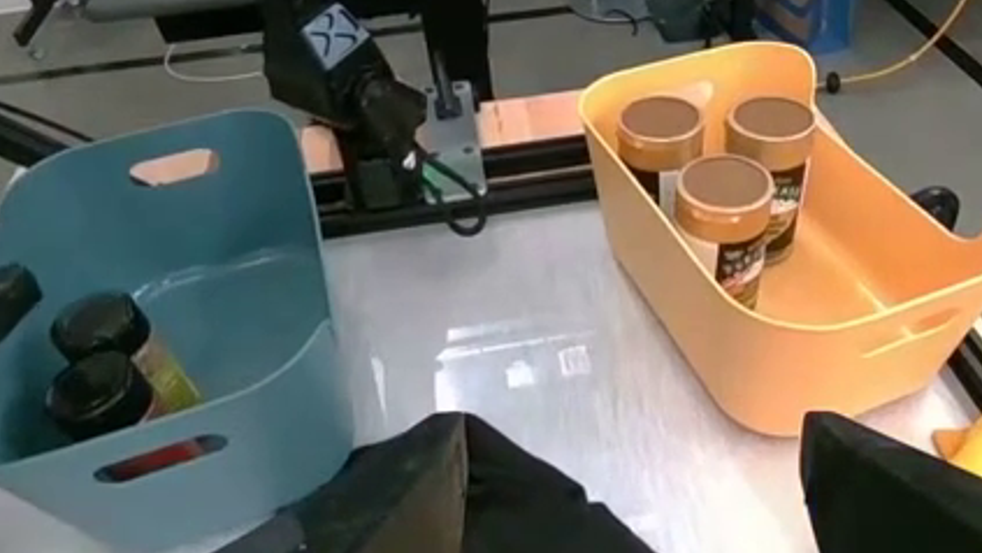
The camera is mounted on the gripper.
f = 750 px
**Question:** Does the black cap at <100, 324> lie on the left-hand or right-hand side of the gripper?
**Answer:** I'm going with left.

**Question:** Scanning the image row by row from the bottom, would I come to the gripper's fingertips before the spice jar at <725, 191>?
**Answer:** Yes.

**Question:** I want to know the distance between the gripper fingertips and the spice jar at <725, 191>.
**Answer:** It's 35.8 centimeters.

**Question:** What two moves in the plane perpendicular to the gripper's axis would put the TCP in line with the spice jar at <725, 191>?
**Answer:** Shift 7.9 centimeters to the right and 3.4 centimeters down.

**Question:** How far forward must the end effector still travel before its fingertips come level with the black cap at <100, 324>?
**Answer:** Approx. 27.1 centimeters.

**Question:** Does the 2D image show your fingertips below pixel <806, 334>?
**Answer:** Yes.

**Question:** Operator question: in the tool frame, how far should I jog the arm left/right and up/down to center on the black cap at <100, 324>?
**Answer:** To line the gripper up with the black cap at <100, 324> in its own frame, it should move 26.0 centimeters to the left and 8.9 centimeters down.

